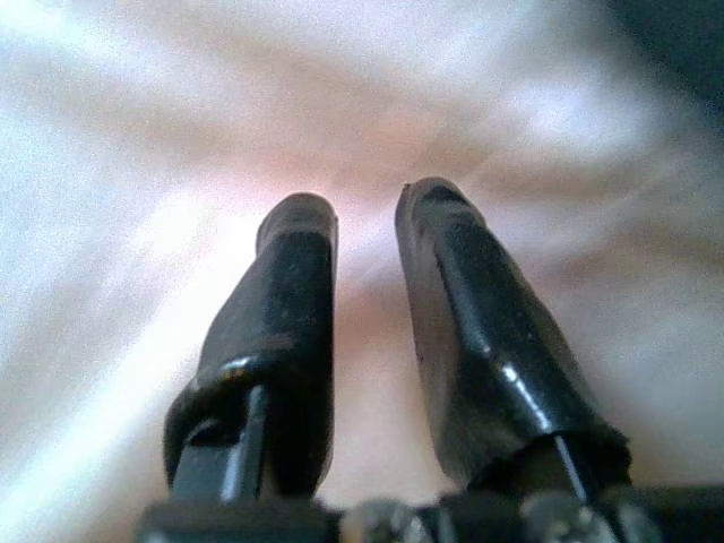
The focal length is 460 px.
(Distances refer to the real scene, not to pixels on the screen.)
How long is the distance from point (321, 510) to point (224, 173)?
0.105m

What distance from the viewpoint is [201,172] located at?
5.26 inches

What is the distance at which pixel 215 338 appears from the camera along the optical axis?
68 mm

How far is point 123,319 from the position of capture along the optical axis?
0.403ft

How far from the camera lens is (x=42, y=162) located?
0.425 ft

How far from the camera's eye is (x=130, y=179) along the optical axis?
0.130 metres

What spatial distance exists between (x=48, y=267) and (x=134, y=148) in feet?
0.133

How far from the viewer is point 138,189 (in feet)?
0.426

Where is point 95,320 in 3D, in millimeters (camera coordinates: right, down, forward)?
(-72, 15, 122)

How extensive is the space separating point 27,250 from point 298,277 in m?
0.100

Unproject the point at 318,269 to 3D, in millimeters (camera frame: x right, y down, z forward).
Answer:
(-6, 1, 66)

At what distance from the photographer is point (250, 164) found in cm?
13.6

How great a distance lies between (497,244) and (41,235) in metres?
0.121

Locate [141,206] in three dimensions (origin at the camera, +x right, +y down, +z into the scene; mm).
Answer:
(-63, -17, 129)

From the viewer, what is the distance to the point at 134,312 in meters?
0.123

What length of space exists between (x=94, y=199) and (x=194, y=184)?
0.027m

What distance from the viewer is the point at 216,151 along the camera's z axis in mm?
136

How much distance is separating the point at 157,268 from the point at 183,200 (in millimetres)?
21
